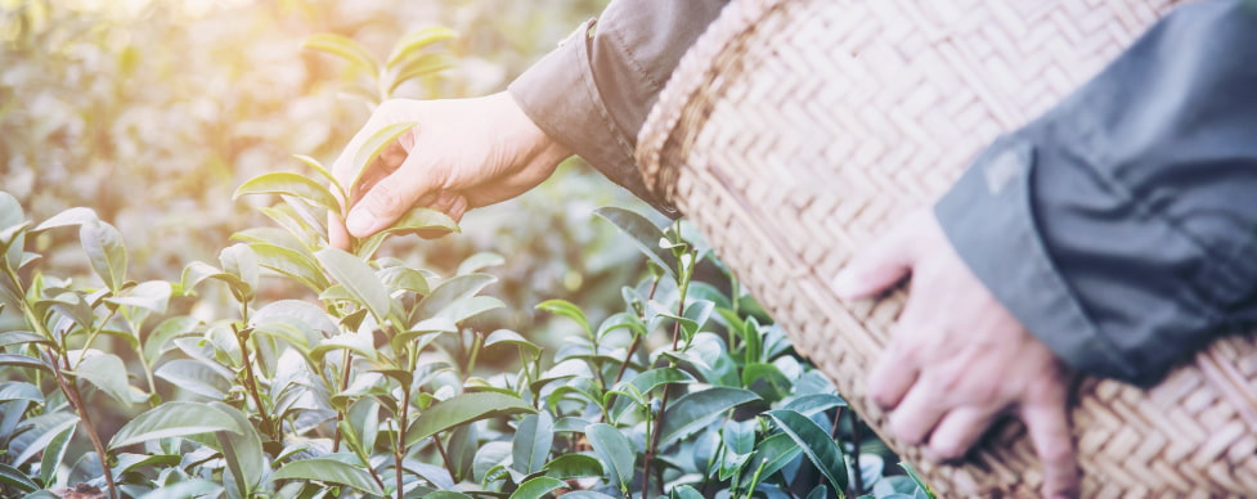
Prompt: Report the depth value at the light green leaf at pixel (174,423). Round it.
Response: Roughly 78 centimeters.

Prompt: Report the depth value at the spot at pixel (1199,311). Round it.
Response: Roughly 66 centimeters.

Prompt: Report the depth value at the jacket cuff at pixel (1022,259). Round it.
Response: Roughly 66 centimeters.

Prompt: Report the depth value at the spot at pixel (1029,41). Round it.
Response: Roughly 71 centimeters.

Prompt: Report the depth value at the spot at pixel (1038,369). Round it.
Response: Roughly 67 centimeters.

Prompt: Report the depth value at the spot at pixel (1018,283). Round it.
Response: Roughly 66 centimeters.

